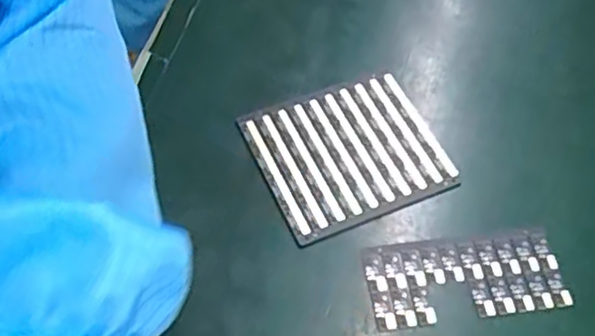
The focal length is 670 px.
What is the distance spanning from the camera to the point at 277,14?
43.7 cm

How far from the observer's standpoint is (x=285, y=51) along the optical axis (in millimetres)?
418

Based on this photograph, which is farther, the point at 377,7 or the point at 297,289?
the point at 377,7

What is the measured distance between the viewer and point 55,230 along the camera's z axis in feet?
0.769

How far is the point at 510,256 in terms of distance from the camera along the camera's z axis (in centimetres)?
34.4

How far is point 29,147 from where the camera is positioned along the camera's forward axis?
0.893 feet

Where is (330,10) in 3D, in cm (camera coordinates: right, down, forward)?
(2.2, -10.4, 44.0)

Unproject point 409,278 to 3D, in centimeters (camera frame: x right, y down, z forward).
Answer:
(5.7, 5.6, 33.7)

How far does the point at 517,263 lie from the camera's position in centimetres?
34.3

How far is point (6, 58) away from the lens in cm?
28.3

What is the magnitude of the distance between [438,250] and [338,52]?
0.146 meters

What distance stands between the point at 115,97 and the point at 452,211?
18.6cm

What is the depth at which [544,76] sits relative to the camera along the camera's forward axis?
403mm

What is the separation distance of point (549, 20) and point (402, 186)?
16.6 centimetres

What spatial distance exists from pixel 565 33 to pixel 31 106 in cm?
32.3

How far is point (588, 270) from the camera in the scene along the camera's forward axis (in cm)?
34.4

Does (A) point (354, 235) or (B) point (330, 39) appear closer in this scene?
(A) point (354, 235)

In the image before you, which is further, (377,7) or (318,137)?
(377,7)

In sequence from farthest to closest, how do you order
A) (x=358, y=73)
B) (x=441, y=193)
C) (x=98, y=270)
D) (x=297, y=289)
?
(x=358, y=73) > (x=441, y=193) > (x=297, y=289) > (x=98, y=270)

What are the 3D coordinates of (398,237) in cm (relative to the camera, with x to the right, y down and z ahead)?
(5.4, 3.7, 35.1)

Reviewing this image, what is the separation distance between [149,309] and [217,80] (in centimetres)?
19.0

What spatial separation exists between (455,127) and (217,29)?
0.531ft

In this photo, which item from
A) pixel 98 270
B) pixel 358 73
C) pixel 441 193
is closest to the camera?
pixel 98 270
